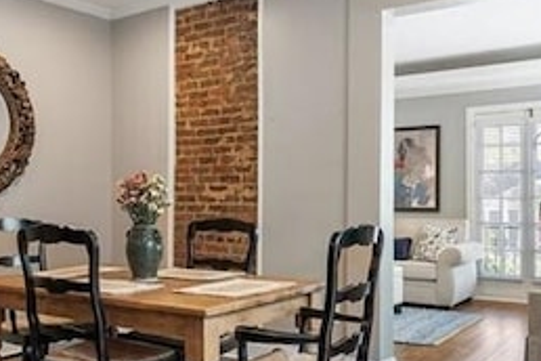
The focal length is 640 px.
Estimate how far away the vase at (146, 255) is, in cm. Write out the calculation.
Endpoints: (144, 223), (144, 279)
True span ≈ 25.9 cm
Apparent span = 279 − 223 = 56 px
Depth = focal length × true span ÷ apparent span = 640 × 25.9 ÷ 56 = 296.0 cm
